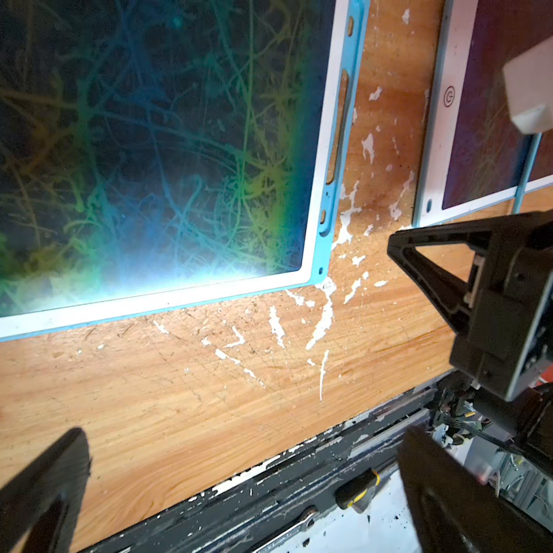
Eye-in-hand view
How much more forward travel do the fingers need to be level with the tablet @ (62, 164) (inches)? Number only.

2.8

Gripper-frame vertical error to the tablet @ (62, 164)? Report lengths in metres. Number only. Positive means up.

0.067

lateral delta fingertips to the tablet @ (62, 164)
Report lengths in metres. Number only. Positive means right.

-0.074

